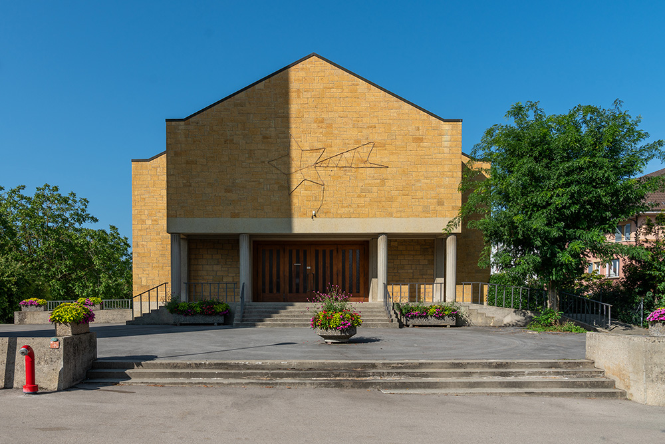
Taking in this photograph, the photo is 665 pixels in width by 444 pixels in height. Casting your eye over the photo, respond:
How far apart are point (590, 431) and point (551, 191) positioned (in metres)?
9.75

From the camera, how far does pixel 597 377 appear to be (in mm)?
9367

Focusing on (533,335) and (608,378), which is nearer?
(608,378)

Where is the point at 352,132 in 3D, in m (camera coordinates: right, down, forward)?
(0.82, -3.60, 19.84)

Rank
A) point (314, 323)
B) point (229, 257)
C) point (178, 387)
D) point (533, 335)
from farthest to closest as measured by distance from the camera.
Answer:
point (229, 257), point (533, 335), point (314, 323), point (178, 387)

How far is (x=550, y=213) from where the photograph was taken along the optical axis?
1487 centimetres

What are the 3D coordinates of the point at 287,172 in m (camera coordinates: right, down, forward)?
(-1.79, -1.99, 19.61)

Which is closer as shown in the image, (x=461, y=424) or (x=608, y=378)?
(x=461, y=424)

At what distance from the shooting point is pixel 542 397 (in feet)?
28.0

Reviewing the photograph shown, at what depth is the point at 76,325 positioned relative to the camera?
9055mm

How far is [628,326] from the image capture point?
16766 mm

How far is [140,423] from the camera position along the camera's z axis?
670 cm

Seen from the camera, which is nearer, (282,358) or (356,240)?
(282,358)

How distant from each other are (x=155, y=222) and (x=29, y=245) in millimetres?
14499

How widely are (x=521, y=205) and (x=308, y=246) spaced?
9732 mm

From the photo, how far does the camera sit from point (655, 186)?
1480 centimetres

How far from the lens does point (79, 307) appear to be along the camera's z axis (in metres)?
9.21

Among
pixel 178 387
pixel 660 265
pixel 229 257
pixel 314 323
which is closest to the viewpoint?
pixel 178 387

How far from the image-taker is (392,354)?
35.3 feet

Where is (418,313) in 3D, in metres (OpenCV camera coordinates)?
(3.12, 3.32, 17.77)

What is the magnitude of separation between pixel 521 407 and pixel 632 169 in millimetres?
10486

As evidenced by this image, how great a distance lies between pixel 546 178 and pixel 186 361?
1177 centimetres

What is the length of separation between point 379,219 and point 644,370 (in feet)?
39.9
